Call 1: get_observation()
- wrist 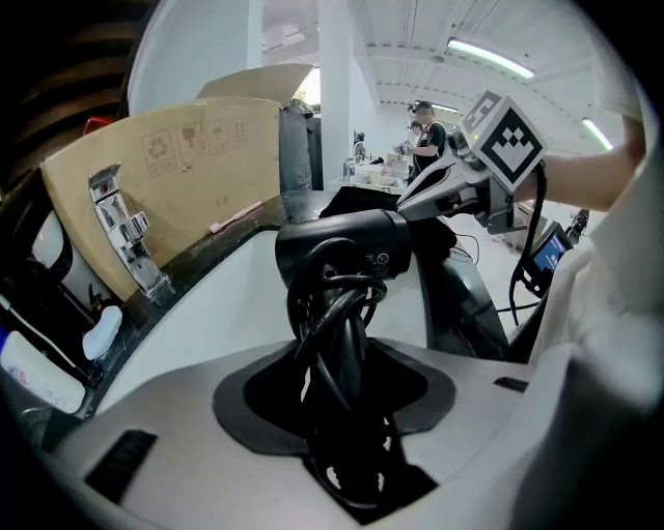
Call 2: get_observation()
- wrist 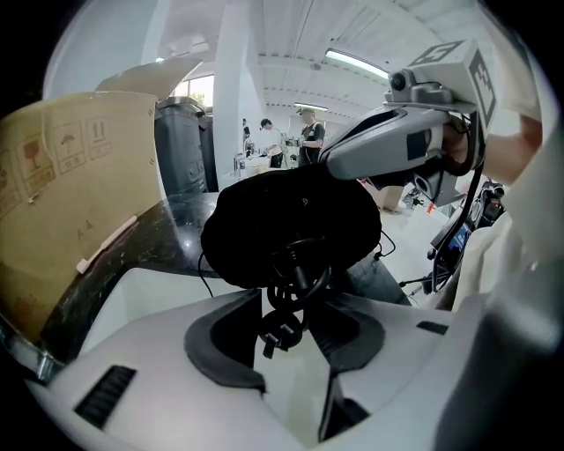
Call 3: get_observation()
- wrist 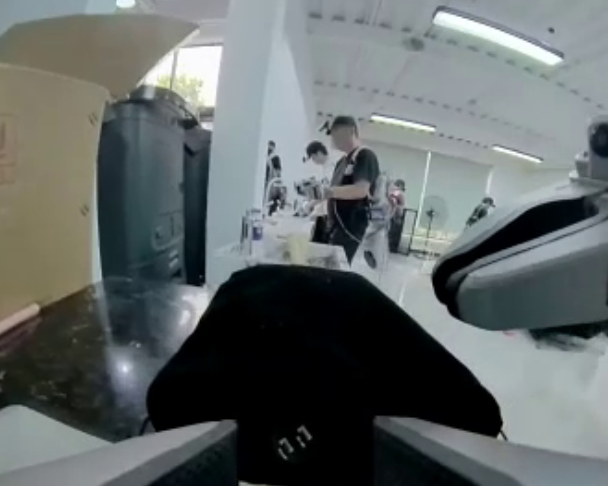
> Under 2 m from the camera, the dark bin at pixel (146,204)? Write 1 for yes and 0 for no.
1
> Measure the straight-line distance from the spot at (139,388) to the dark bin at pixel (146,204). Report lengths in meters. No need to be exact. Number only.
0.85
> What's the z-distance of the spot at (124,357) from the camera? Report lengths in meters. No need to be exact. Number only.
0.22
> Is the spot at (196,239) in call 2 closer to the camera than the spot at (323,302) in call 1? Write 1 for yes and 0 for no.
0
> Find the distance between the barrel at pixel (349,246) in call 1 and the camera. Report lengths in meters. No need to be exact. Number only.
0.11
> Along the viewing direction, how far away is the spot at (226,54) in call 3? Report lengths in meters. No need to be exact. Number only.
1.23
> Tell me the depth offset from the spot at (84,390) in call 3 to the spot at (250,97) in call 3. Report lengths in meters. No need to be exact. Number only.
1.09
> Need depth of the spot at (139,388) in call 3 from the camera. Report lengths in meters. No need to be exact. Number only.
0.18
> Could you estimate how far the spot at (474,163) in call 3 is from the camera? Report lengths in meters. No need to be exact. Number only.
4.38
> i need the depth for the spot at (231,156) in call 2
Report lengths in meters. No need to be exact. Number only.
1.12
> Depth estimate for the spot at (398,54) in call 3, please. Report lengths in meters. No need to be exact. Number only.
3.03
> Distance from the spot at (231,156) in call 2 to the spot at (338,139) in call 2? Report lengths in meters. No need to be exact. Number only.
1.29
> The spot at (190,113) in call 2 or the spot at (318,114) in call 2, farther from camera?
spot at (318,114) in call 2
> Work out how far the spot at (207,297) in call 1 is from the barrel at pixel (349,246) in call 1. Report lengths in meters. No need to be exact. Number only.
0.24
